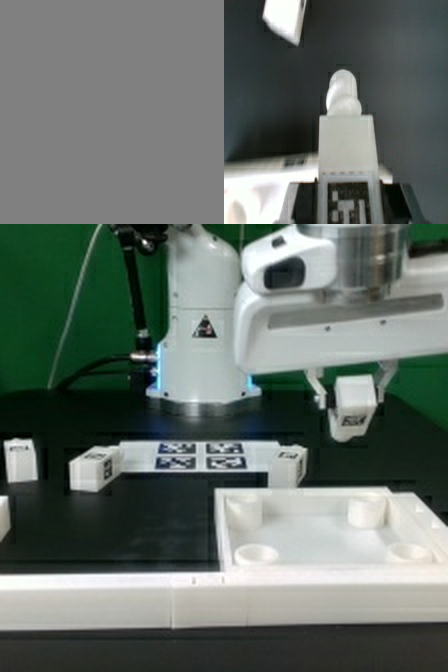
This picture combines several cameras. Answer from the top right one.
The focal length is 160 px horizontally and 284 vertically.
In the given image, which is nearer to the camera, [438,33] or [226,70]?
[226,70]

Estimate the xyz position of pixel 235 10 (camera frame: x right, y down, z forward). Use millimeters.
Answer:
(-112, -61, 173)

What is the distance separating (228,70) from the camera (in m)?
0.174

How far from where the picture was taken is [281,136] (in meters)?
0.183

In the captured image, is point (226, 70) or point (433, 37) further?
point (433, 37)

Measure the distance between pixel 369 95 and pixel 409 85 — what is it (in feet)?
0.169

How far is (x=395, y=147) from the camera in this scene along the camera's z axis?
199mm

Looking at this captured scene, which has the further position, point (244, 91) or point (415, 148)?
point (415, 148)

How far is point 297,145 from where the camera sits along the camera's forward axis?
185mm

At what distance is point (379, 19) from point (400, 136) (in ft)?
0.280

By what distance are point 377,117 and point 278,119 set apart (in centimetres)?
11.8

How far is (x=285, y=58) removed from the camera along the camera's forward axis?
0.591 feet

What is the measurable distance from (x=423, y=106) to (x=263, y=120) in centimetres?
19.4

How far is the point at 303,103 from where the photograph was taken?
0.184m

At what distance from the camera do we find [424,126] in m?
0.202

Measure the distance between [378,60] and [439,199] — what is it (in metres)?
0.133

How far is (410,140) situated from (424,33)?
0.077 m

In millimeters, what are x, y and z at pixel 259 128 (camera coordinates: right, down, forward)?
(-89, 12, 180)

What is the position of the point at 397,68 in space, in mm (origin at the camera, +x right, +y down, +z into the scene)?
(74, -29, 195)

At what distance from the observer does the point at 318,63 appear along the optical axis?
0.604 ft

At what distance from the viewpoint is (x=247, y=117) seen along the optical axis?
17.8 centimetres
